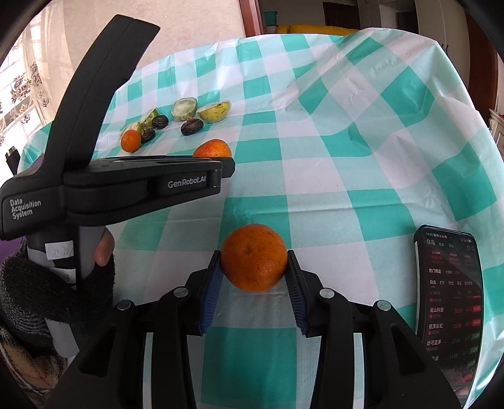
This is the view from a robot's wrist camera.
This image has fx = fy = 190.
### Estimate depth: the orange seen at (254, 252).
About 100 millimeters

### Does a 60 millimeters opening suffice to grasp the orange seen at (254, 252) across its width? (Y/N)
Y

